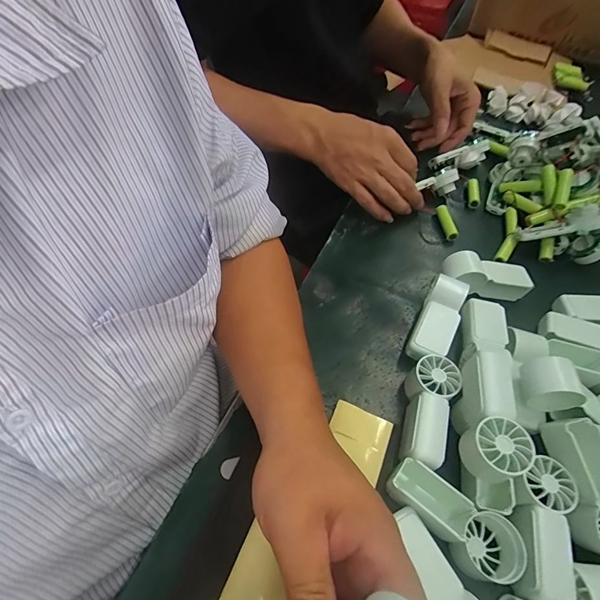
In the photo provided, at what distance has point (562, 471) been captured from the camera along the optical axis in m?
0.28

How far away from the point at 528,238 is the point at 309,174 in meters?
0.29

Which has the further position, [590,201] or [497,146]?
[497,146]

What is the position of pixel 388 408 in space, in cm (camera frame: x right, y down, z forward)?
(7.9, 9.6, 32.7)

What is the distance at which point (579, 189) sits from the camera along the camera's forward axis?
0.46 meters

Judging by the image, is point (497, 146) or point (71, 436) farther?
point (497, 146)

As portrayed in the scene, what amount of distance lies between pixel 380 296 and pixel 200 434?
223 millimetres

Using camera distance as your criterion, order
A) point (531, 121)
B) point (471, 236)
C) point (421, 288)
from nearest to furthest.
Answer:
point (421, 288) → point (471, 236) → point (531, 121)

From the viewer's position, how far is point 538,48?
0.80 meters

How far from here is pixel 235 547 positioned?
25.7cm

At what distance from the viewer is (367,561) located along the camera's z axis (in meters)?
0.18

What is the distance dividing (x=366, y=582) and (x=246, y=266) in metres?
0.22

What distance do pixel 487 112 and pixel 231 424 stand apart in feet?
2.24

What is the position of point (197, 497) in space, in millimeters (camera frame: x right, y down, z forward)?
(-76, 146, 274)

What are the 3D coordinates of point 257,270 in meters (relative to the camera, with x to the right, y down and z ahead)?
(-0.035, -0.024, 0.307)

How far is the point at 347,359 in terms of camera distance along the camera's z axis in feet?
1.16

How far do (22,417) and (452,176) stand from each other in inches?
19.70

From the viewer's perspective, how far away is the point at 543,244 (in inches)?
17.65

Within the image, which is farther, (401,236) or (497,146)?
(497,146)

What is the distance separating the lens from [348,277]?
407mm

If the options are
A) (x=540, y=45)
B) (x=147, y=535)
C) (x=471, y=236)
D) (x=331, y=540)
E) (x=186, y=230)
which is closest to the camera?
(x=331, y=540)

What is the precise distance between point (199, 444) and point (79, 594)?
123mm

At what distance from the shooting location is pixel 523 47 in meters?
0.82
